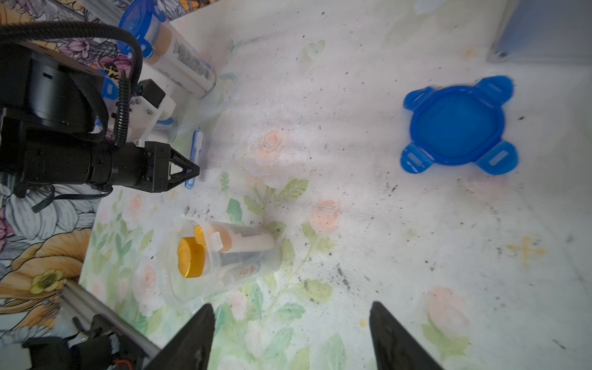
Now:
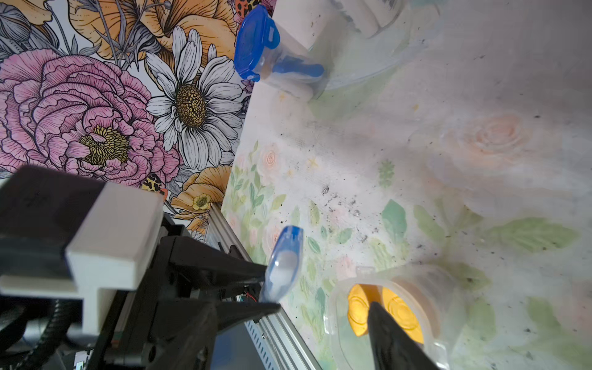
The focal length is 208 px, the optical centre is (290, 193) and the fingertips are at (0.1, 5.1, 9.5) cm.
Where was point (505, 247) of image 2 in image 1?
[287, 201]
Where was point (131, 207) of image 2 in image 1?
out of view
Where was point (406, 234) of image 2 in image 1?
[243, 218]
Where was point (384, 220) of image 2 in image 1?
[229, 215]
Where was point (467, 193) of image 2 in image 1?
[266, 177]
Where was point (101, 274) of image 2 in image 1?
out of view
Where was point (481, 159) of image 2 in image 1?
[267, 156]
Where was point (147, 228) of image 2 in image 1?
out of view
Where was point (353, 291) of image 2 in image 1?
[181, 245]
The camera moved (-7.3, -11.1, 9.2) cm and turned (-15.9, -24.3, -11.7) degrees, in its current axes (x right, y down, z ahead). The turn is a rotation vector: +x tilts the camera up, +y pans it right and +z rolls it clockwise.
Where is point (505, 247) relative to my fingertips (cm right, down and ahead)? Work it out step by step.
Match in image 1: (287, 201)
Lens distortion: small
Corrected for the turn = (287, 201) rotated by (15.9, 24.3, 11.7) degrees = (386, 149)
Disparity in x = 386 − 505 = -119 px
Pixels from centre = 386 − 290 = 96 px
Depth = (focal length × move right − pixels from centre × move ahead) ÷ disparity = (208 × (-7.3) − 96 × 9.2) ÷ (-119) = (-1518.4 − 883.2) ÷ (-119) = -2401.6 ÷ (-119) = 20.2 cm
Right of the camera ≈ 21.1 cm
Down from the camera ≈ 4.9 cm
From the fingertips = (right, down, depth) − fingertips = (21.1, 4.9, 20.2) − (0.1, 5.1, 9.5) = (21.0, -0.2, 10.7) cm
Between the fingers? no
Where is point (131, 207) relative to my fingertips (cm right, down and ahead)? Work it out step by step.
Match in image 1: out of view, so can't triangulate
Depth ≈ 8.7 cm
Right of the camera = (x − centre x) × depth ÷ focal length = (131 − 290) × 8.7 ÷ 208 = -6.7 cm
Down from the camera = (y − centre y) × depth ÷ focal length = (207 − 193) × 8.7 ÷ 208 = 0.6 cm
From the fingertips = (right, down, depth) − fingertips = (-6.7, 0.6, 8.7) − (0.1, 5.1, 9.5) = (-6.8, -4.5, -0.8) cm
Between the fingers? no
